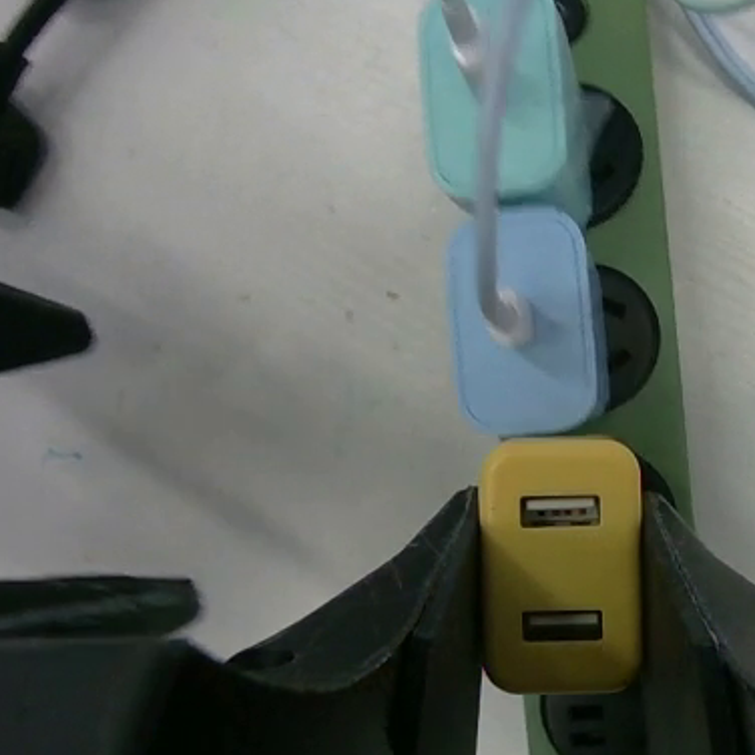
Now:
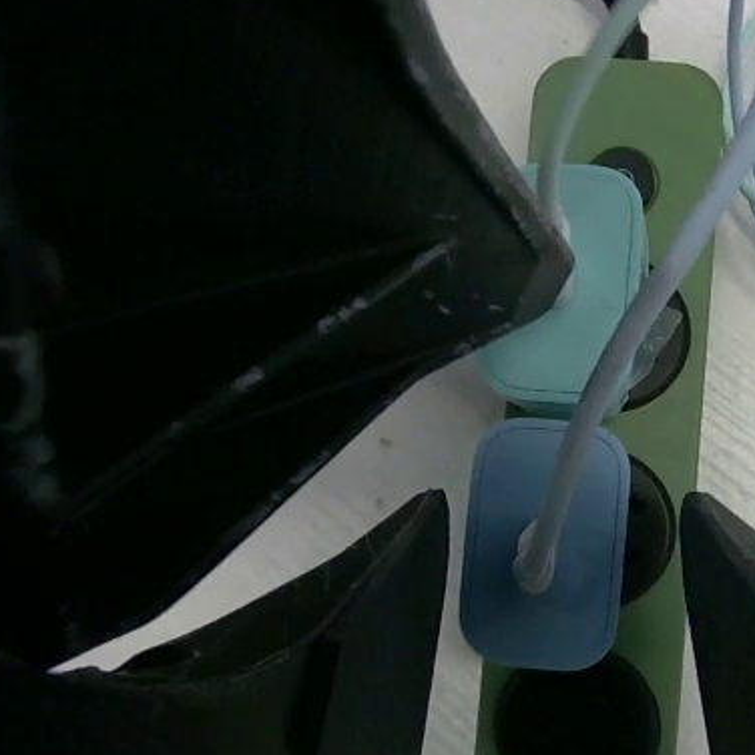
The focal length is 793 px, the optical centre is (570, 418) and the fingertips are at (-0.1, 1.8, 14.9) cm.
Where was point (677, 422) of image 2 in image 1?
[646, 233]
